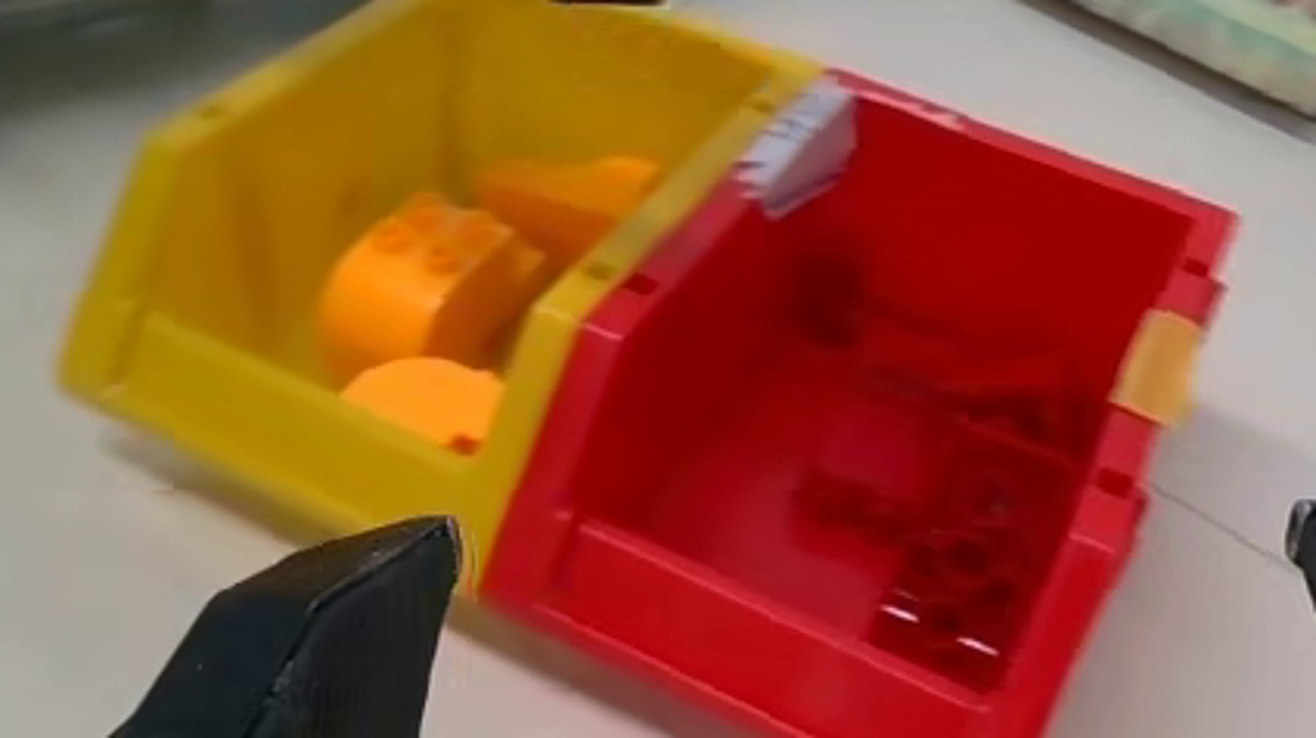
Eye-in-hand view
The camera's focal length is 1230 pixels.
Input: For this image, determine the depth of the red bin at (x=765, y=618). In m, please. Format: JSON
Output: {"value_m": 0.237}
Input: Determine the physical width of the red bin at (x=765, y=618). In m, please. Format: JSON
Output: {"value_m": 0.112}
